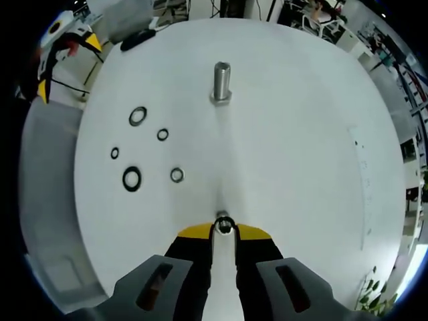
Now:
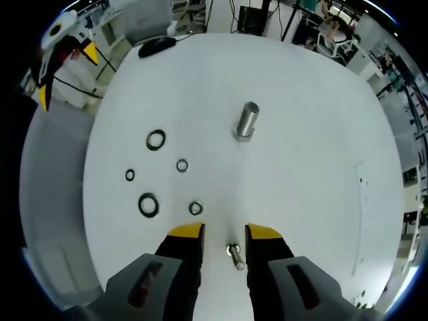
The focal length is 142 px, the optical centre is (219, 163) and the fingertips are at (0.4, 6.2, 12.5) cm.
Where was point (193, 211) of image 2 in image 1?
[174, 178]
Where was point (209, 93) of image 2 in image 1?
[187, 69]
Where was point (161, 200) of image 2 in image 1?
[144, 171]
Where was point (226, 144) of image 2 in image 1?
[204, 110]
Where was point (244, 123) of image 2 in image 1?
[219, 84]
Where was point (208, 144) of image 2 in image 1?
[187, 112]
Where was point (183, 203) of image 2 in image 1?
[165, 171]
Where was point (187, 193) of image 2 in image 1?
[168, 161]
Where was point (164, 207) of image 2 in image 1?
[146, 178]
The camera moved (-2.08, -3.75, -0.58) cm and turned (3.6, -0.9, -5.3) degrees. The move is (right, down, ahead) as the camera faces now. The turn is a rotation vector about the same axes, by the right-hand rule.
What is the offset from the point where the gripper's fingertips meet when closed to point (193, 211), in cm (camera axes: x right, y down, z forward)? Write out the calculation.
Same point in image 1: (174, 178)
Lens distortion: too large to triangulate
Depth by eye: about 17.6 cm
Right of the camera: about -3.4 cm
Down from the camera: about 6.3 cm
Offset = (right, down, depth) - fingertips = (-3.4, 6.3, 17.6) - (0.4, 6.2, 12.5) = (-3.8, 0.1, 5.1) cm
Would closing now pinch that exact spot? no
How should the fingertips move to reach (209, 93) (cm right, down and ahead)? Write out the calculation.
Same point in image 1: (187, 69)
Lens distortion: too large to triangulate
Depth by eye: about 22.6 cm
Right of the camera: about -1.7 cm
Down from the camera: about -12.1 cm
Offset = (right, down, depth) - fingertips = (-1.7, -12.1, 22.6) - (0.4, 6.2, 12.5) = (-2.1, -18.3, 10.1) cm
Would closing now pinch that exact spot? no
